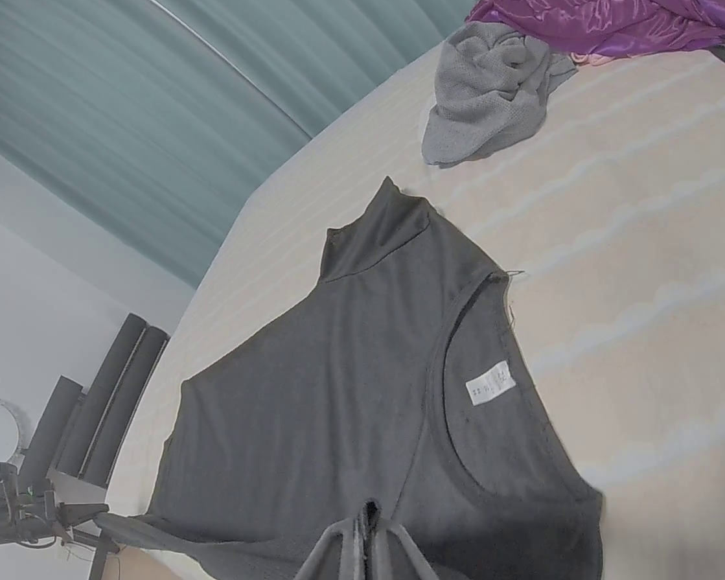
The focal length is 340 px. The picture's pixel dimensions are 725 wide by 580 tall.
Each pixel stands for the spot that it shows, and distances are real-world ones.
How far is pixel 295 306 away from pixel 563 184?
349 millimetres

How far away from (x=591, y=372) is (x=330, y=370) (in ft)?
0.752

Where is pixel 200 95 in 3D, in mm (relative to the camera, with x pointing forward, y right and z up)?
(1573, -830, 1048)

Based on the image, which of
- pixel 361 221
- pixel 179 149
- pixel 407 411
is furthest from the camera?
pixel 179 149

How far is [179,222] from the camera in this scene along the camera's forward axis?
2.214 m

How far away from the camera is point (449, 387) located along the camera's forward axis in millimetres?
224

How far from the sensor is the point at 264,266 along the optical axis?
70.6 cm

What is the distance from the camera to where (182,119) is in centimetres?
167.0

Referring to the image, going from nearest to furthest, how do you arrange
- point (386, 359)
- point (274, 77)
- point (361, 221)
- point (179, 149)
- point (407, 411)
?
point (407, 411)
point (386, 359)
point (361, 221)
point (274, 77)
point (179, 149)

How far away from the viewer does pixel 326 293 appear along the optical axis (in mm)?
418

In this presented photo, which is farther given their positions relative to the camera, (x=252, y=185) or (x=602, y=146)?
(x=252, y=185)

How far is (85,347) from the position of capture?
1.859 meters

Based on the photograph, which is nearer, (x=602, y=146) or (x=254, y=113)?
(x=602, y=146)

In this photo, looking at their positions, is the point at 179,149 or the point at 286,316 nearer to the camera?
the point at 286,316

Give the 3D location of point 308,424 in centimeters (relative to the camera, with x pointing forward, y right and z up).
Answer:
(29.6, -5.1, -12.5)

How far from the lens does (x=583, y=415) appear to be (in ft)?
0.513

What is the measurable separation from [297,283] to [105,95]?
2060 mm

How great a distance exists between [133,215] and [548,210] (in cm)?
268.0

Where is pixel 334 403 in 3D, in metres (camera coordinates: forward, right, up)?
(0.289, -0.025, -0.101)

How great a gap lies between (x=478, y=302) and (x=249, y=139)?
1.846 metres

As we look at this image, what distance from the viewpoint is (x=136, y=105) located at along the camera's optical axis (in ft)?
5.244

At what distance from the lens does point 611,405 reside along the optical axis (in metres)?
0.149

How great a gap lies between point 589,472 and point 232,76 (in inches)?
76.35
